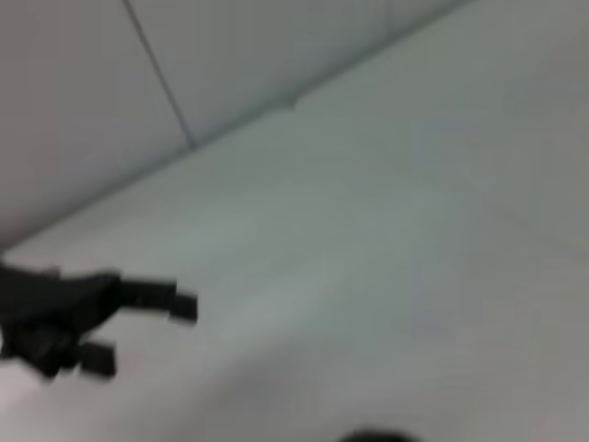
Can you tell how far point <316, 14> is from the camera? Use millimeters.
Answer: 875 mm
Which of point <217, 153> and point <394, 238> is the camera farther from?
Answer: point <217, 153>
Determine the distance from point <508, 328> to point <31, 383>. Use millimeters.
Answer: 449 mm
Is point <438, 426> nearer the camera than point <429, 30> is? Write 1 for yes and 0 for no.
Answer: 1
